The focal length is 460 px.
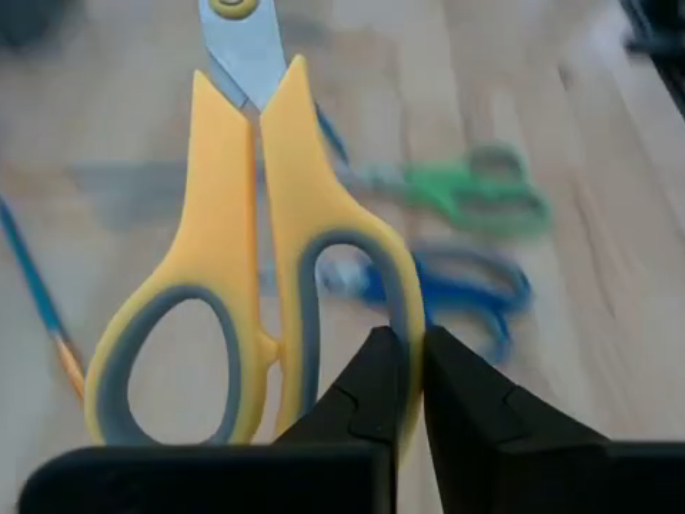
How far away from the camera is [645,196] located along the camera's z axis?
323mm

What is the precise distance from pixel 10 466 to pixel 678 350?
1.165 ft

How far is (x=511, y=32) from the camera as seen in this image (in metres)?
0.441

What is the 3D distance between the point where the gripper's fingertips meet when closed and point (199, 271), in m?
0.049

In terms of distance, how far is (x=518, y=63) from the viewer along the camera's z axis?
41.2cm

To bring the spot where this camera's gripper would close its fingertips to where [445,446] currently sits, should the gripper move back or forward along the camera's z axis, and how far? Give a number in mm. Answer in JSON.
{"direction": "back", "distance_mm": 31}

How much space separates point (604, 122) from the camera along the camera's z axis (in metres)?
0.368

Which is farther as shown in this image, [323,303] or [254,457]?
[323,303]

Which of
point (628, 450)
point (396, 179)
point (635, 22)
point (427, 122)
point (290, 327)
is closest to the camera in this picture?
point (628, 450)

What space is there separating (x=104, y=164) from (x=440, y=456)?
32.7 cm

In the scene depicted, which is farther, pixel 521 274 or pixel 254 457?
pixel 521 274

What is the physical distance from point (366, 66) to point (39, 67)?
0.898ft

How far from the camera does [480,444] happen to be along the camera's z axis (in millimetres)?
61

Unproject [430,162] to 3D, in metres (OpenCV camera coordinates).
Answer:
(0.065, -0.070, 0.338)

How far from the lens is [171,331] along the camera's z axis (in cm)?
26.1

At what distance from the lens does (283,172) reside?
0.347 ft

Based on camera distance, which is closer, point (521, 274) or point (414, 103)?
point (521, 274)

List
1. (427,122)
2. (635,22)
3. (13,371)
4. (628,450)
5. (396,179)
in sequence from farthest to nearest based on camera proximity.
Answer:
1. (635,22)
2. (427,122)
3. (396,179)
4. (13,371)
5. (628,450)

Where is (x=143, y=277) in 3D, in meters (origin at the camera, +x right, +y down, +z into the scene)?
(-0.119, 0.012, 0.281)

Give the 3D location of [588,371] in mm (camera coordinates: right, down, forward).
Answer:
(137, 64, 249)

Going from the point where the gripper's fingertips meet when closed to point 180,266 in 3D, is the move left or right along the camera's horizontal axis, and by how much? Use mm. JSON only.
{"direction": "left", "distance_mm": 50}

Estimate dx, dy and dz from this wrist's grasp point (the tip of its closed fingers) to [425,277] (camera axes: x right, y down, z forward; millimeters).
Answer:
(35, -8, 164)

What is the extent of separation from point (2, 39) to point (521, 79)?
0.429 meters

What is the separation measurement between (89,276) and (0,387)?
0.072m

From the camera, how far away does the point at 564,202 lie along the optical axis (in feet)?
1.046

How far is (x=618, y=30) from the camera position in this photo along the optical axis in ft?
1.468

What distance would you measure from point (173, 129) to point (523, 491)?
360 millimetres
